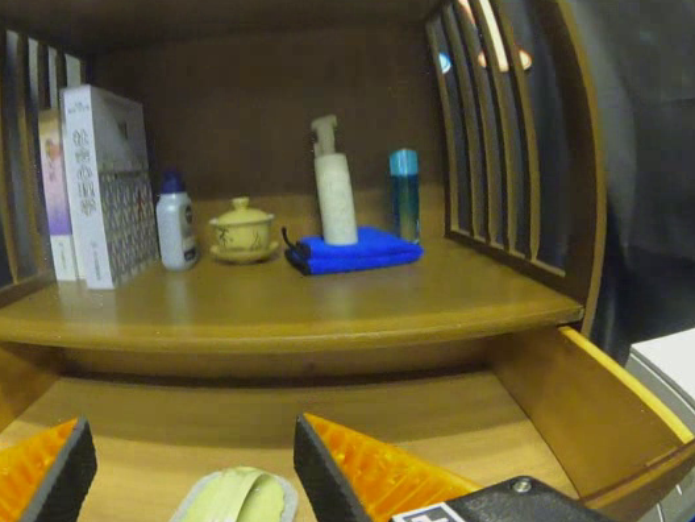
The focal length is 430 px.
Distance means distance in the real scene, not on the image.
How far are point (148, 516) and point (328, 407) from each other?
0.194m

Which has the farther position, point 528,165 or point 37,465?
point 528,165

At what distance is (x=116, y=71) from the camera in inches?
20.72

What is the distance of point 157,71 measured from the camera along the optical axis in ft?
1.763

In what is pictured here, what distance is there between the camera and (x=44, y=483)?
0.253 feet

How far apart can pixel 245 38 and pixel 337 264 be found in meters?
0.404

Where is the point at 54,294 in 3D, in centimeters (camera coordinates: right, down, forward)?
(-29.7, 4.4, 37.0)

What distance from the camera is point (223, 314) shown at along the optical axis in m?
0.335

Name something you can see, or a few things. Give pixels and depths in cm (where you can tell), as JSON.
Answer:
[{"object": "teal bottle", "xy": [403, 191], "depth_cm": 53.6}, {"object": "open wooden drawer", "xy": [178, 436], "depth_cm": 31.2}, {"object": "small white bottle", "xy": [174, 222], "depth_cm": 46.2}, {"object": "white pump bottle", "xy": [334, 185], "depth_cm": 53.1}, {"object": "tan lidded ceramic cup", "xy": [242, 231], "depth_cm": 48.8}, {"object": "pale green dish", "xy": [234, 510]}]

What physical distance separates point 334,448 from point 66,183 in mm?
451

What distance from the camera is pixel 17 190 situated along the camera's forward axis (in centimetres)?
36.1

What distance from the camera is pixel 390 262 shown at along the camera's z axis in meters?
0.479

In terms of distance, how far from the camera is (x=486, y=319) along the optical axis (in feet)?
1.030

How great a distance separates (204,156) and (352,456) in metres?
0.555

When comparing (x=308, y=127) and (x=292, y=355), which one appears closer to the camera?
(x=292, y=355)

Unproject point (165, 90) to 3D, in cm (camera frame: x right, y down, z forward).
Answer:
(-25.1, -29.1, 54.6)

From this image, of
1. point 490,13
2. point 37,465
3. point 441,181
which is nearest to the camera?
point 37,465

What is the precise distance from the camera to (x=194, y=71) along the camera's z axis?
0.546 m
